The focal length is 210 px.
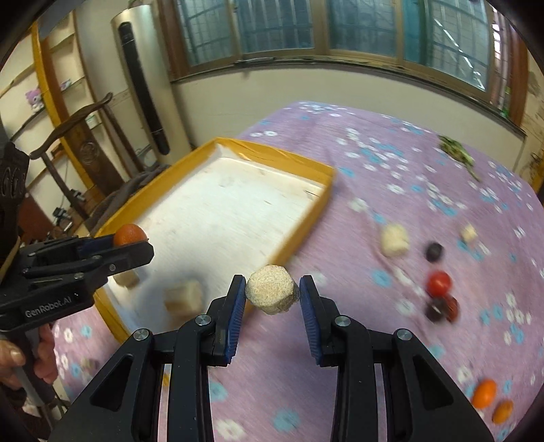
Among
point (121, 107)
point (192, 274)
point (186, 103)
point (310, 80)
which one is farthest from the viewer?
point (186, 103)

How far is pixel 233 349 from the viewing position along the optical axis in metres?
0.069

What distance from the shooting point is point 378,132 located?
409mm

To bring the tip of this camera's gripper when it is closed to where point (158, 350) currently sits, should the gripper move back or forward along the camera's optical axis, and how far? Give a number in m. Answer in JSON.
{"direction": "back", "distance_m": 0.070}

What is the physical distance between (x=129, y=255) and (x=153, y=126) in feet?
5.807

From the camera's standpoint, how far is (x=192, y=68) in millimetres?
1393

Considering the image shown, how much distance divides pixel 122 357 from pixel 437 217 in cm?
35.3

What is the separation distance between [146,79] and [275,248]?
1.769 metres

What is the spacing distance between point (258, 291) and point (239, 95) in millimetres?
1578

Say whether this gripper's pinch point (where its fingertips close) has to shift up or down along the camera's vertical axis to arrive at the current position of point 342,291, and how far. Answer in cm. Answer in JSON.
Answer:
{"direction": "down", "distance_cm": 2.8}

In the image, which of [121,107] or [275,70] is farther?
[121,107]

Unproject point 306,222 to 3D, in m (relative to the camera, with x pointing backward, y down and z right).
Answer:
(-0.225, -0.005, 0.039)

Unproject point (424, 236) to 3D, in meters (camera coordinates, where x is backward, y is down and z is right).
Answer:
(-0.217, 0.013, 0.200)

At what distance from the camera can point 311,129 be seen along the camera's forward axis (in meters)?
0.422

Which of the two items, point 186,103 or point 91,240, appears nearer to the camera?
point 91,240

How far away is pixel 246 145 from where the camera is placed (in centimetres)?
32.9

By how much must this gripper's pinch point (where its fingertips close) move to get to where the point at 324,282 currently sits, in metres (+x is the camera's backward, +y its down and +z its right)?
(-0.074, 0.020, 0.055)

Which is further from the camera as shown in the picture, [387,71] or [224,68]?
[224,68]

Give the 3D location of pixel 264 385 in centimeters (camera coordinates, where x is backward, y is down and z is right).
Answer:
(-14.3, 13.7, -0.5)

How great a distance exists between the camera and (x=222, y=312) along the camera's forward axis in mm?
81

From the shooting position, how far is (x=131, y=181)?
72.6 centimetres

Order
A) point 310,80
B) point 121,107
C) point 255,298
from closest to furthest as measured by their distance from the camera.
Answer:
point 255,298, point 310,80, point 121,107

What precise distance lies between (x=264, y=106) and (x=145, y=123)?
3.375 feet

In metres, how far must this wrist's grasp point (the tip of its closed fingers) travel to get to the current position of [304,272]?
0.093

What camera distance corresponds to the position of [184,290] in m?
0.179

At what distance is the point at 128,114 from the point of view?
1299 millimetres

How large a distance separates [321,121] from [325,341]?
1.573ft
